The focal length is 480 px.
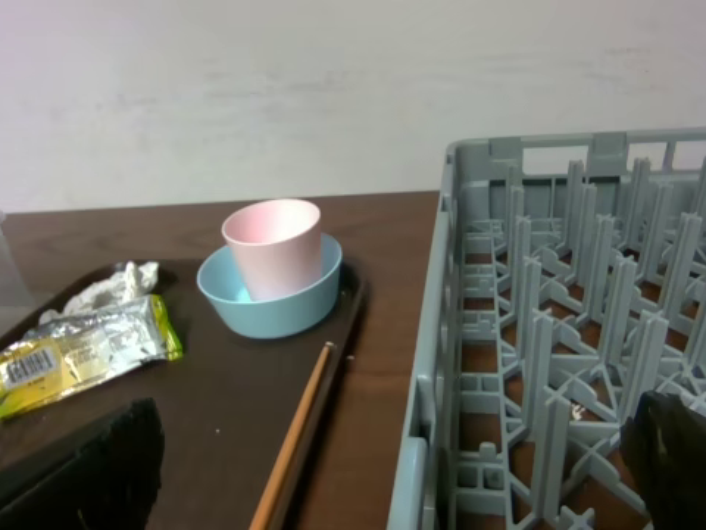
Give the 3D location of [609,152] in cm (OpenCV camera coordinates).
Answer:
(23.8, -10.4, 42.5)

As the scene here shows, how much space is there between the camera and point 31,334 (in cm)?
36.1

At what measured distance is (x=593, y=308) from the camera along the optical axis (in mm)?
330

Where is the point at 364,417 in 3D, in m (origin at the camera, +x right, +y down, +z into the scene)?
(0.008, 0.098, 0.307)

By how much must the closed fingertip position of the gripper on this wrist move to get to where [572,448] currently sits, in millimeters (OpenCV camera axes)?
(108, 61, 146)

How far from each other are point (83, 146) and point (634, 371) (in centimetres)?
69.1

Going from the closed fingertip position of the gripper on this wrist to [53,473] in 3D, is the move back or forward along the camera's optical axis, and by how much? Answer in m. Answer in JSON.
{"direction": "back", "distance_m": 0.025}

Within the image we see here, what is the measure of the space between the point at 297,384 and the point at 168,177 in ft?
1.43

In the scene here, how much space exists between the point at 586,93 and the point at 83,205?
0.68 m

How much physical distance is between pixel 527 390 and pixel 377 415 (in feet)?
0.33

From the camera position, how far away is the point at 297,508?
260mm

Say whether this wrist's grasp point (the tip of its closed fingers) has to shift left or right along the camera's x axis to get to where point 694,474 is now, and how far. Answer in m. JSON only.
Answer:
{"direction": "right", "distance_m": 0.048}

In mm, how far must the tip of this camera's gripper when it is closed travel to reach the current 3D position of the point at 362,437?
212

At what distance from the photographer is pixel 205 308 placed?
1.442 ft

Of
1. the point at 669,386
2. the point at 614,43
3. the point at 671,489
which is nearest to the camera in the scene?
the point at 671,489

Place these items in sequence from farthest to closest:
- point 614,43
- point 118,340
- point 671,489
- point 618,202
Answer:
point 614,43 → point 618,202 → point 118,340 → point 671,489

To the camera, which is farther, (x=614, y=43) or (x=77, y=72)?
(x=77, y=72)

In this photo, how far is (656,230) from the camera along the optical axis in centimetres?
37.8

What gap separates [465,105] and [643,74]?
0.20 metres

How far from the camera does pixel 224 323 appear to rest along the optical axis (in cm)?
41.5

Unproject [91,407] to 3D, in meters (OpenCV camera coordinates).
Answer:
(-0.184, 0.101, 0.350)

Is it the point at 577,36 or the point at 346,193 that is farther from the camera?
the point at 346,193

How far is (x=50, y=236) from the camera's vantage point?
2.088 ft

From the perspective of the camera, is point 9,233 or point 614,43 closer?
point 614,43

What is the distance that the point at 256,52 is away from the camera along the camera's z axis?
1.836 ft

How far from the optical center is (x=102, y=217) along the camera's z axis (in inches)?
26.62

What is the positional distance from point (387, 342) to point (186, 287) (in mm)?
220
